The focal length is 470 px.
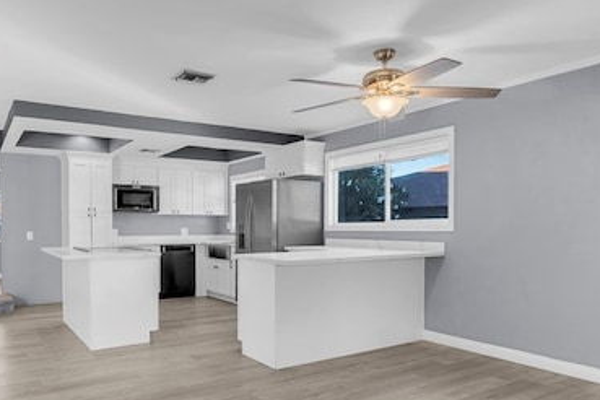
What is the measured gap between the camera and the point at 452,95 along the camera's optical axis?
3251mm

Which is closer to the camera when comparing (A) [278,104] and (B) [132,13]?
(B) [132,13]

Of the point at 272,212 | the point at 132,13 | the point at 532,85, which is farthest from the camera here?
the point at 272,212

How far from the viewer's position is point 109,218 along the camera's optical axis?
6650 millimetres

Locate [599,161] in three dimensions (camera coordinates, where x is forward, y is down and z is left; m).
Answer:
(3.69, -0.27, -2.21)

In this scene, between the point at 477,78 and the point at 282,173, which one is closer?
the point at 477,78

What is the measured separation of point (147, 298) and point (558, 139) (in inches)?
153

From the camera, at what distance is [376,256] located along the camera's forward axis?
166 inches

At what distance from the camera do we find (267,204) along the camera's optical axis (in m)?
6.03

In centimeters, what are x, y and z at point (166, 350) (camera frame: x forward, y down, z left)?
(420, 141, 125)

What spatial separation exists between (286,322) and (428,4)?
8.12 ft

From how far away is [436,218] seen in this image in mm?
4914

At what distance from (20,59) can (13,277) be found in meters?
4.13

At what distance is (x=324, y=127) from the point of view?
19.3 feet

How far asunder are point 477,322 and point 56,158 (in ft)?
19.8

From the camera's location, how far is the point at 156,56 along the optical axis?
3.41 m

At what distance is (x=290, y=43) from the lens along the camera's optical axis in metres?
3.27

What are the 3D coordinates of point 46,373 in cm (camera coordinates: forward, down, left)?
(347, 137, 201)

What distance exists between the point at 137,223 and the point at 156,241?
572 millimetres

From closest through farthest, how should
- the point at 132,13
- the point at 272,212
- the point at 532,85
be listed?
the point at 132,13, the point at 532,85, the point at 272,212

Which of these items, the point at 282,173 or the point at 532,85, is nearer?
the point at 532,85

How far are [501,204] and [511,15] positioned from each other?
1.82 m

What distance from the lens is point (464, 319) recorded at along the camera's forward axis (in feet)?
14.7
